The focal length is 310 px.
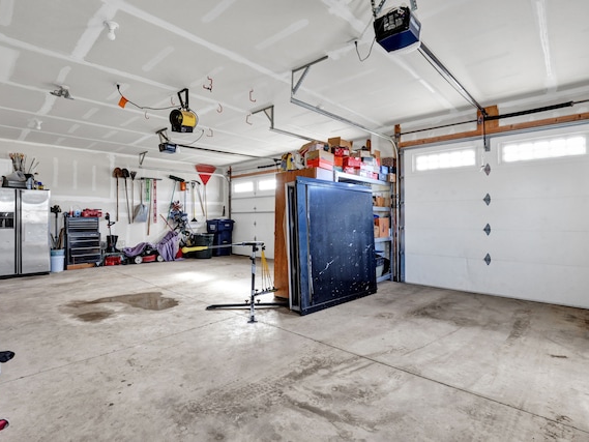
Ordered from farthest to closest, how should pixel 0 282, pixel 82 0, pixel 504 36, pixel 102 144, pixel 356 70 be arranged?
pixel 102 144 → pixel 0 282 → pixel 356 70 → pixel 504 36 → pixel 82 0

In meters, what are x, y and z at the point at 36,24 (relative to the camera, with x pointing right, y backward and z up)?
(-2.28, -2.75, 1.74)

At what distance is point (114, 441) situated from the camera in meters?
1.69

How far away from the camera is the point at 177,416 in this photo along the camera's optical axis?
6.32 ft

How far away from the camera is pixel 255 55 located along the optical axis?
334 cm

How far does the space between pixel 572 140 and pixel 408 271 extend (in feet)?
10.2

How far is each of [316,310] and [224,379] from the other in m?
1.92

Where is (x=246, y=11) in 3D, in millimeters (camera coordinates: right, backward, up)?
(-399, -2624, 1747)

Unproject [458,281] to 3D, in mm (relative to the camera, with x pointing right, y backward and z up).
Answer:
(2788, -5401, -1024)

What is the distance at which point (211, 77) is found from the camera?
12.6 feet

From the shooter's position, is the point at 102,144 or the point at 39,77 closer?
the point at 39,77

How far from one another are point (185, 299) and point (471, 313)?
3941 millimetres

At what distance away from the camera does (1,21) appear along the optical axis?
2.69 meters

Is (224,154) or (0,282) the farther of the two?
(224,154)

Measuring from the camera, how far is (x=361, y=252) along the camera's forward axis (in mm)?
4884

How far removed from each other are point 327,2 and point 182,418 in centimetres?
314

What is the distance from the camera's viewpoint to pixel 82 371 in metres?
2.48

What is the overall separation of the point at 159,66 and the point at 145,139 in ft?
11.9

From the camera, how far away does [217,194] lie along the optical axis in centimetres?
1036

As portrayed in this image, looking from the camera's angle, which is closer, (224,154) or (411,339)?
(411,339)

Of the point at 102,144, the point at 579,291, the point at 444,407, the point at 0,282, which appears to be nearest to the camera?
the point at 444,407

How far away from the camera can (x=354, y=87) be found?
4.19 meters

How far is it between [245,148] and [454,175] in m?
4.67
